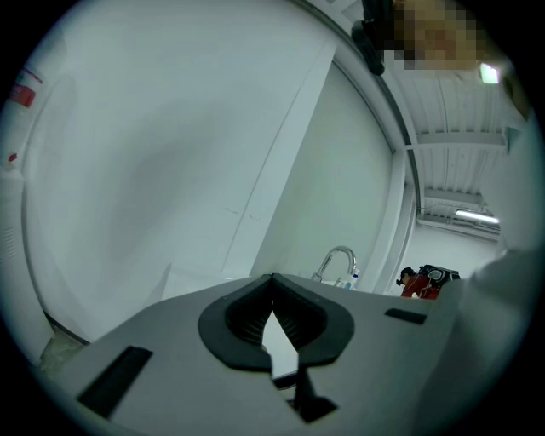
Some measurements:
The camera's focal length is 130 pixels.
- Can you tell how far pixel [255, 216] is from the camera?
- About 0.384 metres.
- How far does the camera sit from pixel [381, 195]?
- It's 1.108 metres away.
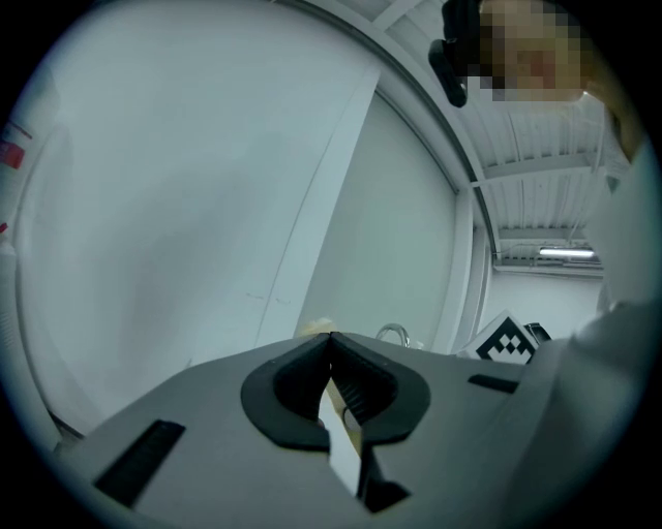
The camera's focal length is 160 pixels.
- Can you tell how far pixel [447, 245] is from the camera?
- About 1.223 metres.
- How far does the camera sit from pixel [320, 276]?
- It's 0.584 metres away.
